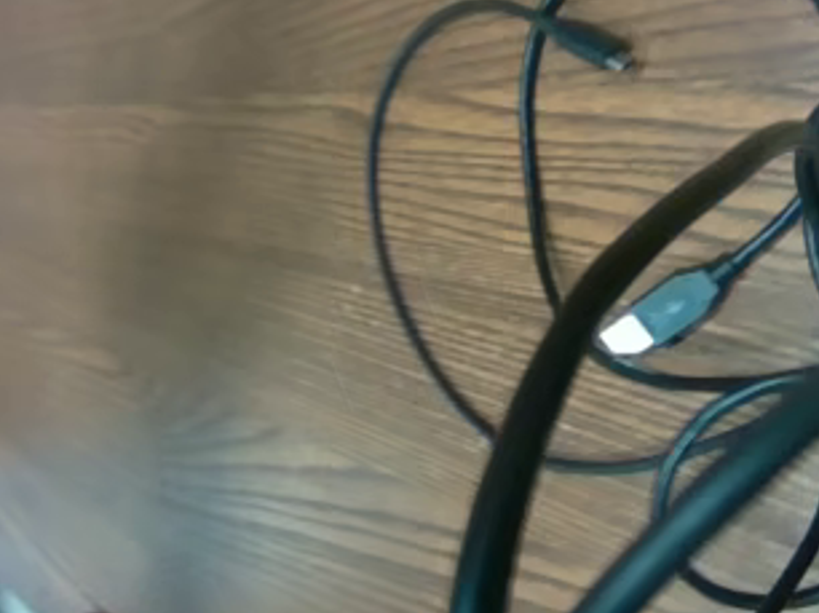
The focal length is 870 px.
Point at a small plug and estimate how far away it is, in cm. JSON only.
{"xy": [678, 303], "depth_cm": 26.9}
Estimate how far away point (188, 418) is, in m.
0.51
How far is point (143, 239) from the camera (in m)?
0.53
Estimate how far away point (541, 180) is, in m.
0.31
